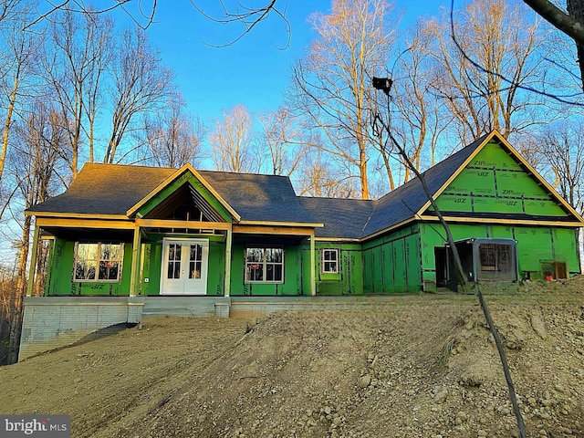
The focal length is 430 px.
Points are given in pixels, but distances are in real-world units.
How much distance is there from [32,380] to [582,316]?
1009 cm

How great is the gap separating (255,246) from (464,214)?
823cm

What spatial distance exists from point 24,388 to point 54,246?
8.29m

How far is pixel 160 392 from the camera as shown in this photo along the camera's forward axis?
22.2 ft

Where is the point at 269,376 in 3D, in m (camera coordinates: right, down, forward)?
(-0.31, 2.17, 5.90)

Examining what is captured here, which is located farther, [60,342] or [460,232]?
[460,232]

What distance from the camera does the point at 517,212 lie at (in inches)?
661

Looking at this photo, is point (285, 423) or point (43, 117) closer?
point (285, 423)

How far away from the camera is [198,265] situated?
54.0 feet

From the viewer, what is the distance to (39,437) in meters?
6.29

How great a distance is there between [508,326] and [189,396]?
4.33 meters

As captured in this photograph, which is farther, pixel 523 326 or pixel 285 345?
pixel 285 345

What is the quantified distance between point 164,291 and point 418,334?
11908 millimetres

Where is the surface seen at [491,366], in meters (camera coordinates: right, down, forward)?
(2.13, 1.57, 4.57)

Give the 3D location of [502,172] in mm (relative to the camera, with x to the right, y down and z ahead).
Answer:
(8429, -1883, 17125)

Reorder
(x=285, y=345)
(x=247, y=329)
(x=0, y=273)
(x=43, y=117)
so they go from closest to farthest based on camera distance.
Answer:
(x=285, y=345)
(x=247, y=329)
(x=43, y=117)
(x=0, y=273)

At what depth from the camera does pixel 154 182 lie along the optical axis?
722 inches

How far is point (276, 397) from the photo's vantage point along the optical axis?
536cm

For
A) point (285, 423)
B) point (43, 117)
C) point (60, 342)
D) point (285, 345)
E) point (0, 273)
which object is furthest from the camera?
point (0, 273)

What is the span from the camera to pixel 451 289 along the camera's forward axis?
1642 cm

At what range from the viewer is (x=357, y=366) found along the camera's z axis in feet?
18.7

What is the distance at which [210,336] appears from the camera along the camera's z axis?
10.7m

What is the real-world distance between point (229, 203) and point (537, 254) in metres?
12.2
